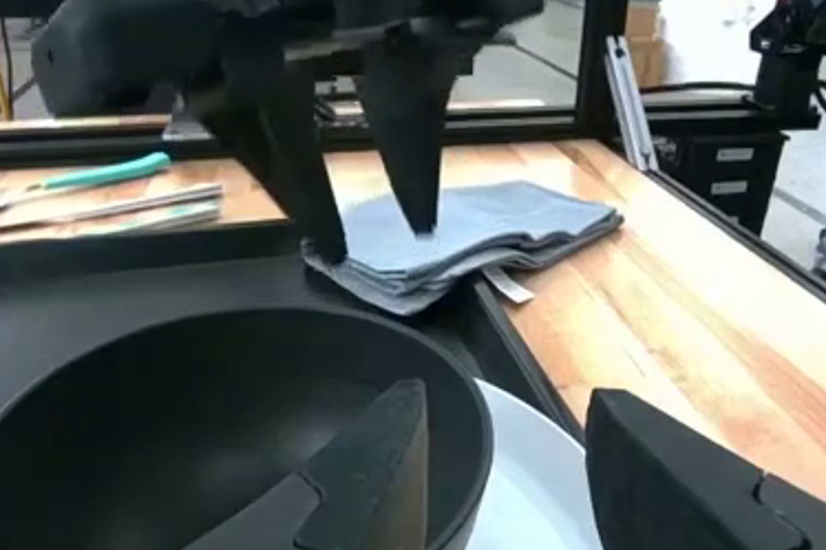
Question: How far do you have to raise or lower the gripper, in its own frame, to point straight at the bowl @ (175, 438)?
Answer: Down 0.097 m.

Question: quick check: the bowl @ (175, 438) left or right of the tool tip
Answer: Left.

